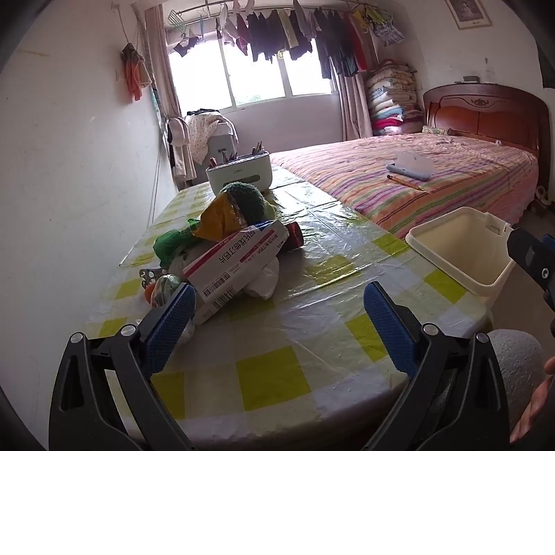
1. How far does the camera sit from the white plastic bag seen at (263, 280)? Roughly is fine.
25 centimetres or so.
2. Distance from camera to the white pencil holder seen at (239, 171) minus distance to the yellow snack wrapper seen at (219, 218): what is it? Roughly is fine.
Something like 32 centimetres.
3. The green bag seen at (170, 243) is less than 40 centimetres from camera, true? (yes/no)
yes
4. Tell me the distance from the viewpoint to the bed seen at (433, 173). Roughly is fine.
52 centimetres or so.
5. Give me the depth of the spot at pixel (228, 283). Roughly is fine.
I'd estimate 23 centimetres.
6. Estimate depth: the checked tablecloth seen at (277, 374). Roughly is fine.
Roughly 15 centimetres.
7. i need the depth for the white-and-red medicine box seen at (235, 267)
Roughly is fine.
24 centimetres from the camera.
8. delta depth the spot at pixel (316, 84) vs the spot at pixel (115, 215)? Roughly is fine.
The spot at pixel (316, 84) is 186 centimetres farther back.
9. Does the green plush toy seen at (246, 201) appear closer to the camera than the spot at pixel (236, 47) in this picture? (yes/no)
yes
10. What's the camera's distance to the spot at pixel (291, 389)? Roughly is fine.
14 centimetres, roughly.
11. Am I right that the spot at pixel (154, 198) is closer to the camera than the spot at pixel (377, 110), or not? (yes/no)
yes
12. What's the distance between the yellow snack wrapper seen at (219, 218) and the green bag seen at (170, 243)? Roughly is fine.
About 9 centimetres apart.
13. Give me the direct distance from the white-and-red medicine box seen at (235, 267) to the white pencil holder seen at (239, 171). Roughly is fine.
Roughly 42 centimetres.
